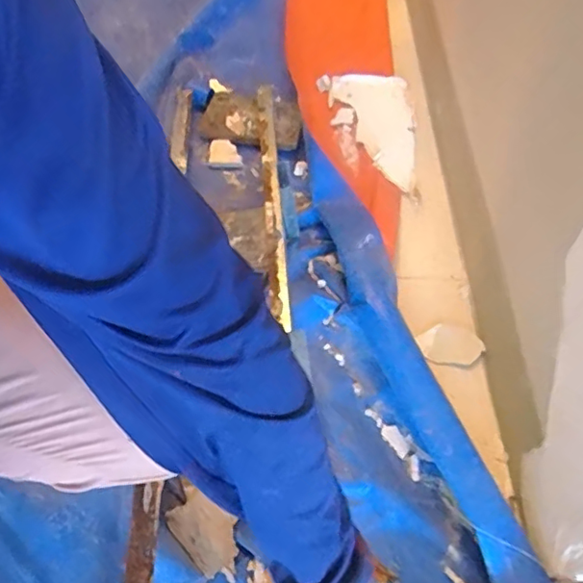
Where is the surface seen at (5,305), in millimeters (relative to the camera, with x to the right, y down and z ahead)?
(-193, 10, 373)

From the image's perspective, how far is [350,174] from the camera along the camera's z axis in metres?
0.982

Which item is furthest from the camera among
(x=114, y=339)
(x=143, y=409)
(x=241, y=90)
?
(x=241, y=90)

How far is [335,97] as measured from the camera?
110.5 centimetres

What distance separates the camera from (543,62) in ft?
2.395

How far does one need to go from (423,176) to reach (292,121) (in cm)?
25.3

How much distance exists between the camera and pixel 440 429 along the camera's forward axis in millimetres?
671

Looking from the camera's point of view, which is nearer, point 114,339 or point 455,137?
point 114,339

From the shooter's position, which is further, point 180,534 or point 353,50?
point 353,50

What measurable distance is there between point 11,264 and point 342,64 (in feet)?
3.596

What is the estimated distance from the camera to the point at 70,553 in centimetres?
61.8

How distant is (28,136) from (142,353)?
139 millimetres

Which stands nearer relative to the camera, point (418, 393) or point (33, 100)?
point (33, 100)

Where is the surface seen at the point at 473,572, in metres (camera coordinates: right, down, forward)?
(0.208, 0.322, 0.644)

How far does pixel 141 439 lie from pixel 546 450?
18.45 inches

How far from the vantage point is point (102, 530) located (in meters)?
0.626

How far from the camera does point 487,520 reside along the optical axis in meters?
0.628

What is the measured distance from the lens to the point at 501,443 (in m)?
0.751

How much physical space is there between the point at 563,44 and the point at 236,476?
24.31 inches

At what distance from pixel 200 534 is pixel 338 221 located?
0.458m

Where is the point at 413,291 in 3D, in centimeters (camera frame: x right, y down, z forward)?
(18.8, 0.1, 87.9)

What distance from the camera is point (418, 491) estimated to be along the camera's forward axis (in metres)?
0.704

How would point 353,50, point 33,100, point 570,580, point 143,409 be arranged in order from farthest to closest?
point 353,50 → point 570,580 → point 143,409 → point 33,100
